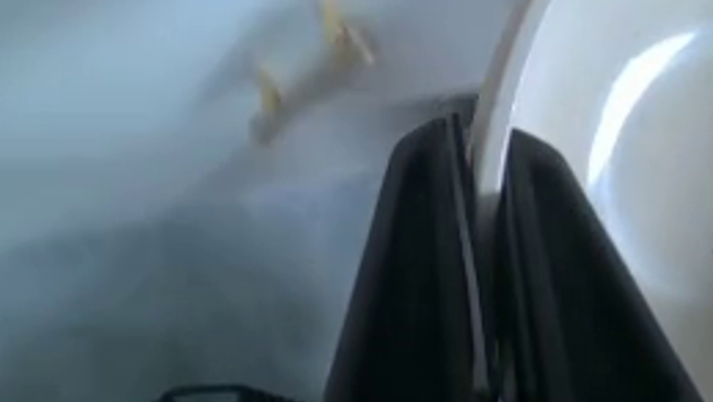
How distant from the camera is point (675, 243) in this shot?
160mm

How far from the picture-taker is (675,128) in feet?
0.520

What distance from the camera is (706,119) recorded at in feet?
0.521

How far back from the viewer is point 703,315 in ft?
0.529

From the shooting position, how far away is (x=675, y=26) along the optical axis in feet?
0.501

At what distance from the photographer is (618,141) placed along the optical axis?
15.6cm

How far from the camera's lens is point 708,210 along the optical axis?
0.161 m

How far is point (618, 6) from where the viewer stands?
0.141 metres
